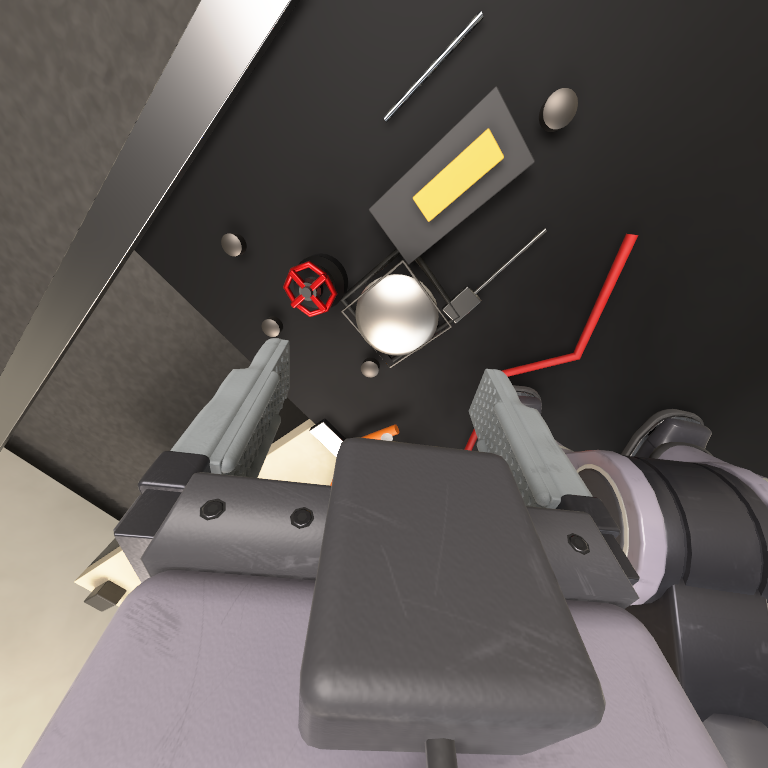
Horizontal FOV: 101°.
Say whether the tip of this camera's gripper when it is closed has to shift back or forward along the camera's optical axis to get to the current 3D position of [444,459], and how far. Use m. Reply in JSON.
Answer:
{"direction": "back", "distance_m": 0.104}

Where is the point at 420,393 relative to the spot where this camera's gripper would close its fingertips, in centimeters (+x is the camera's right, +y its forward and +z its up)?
(7.5, 49.6, -2.3)

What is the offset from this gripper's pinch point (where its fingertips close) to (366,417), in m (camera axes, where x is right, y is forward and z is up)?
(-0.040, 0.546, -0.078)

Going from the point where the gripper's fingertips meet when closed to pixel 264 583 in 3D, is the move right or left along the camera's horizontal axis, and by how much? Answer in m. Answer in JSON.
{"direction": "left", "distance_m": 0.021}

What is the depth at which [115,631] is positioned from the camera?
4.6 cm

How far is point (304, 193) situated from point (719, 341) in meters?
0.725

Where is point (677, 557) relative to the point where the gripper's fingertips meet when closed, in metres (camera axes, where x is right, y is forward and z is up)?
(0.181, 0.036, -0.110)

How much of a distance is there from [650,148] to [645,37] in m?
0.116

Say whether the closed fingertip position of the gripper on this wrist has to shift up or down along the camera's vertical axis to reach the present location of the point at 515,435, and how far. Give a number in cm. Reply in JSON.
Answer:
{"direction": "down", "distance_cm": 2.2}

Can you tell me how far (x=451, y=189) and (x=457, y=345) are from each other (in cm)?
25.5

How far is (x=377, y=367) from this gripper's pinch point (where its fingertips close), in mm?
458

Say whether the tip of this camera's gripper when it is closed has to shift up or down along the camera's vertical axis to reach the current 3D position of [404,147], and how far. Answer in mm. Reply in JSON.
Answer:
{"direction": "up", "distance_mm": 337}

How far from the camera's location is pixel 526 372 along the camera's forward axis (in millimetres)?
599

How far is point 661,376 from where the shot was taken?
22.37 inches

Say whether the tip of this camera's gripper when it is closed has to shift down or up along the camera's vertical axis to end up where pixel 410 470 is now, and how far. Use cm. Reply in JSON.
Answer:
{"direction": "down", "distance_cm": 1.7}

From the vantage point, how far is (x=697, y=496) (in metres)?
0.207

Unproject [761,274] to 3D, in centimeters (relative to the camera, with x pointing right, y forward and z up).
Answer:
(56.5, 47.1, 16.4)

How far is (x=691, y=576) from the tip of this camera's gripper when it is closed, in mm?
228

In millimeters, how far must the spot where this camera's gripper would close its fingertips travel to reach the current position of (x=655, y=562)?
205

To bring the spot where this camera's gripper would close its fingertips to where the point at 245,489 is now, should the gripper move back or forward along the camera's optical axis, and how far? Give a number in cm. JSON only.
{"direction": "back", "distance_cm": 9.0}
